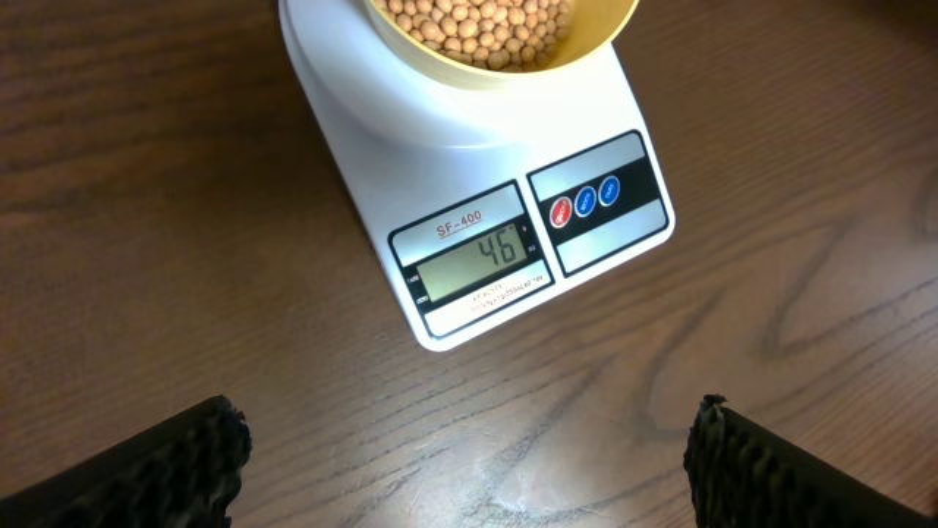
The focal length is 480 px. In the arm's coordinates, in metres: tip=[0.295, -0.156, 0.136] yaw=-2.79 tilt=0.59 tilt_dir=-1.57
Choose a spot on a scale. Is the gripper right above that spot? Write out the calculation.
Scale: at (484, 163)
Where the gripper would land: (405, 358)
Error right in the image ≈ 0.033 m
Error up in the image ≈ 0.092 m
Image right, in the arm's axes = (cos(yaw), sin(yaw)) = (cos(-2.79), sin(-2.79)) = (-0.939, -0.344)
Image up, in the arm's axes = (-sin(yaw), cos(yaw)) = (0.344, -0.939)
Move = error right × image right + error up × image up = 0.033 × (-0.939, -0.344) + 0.092 × (0.344, -0.939) = (0.001, -0.098) m
New position = tip + move = (0.295, -0.156) + (0.001, -0.098) = (0.296, -0.254) m
Length of the move = √(0.001² + (-0.098)²) = 0.098 m
Lined up (within 0.02 m)? 0.098 ≥ 0.02, so no
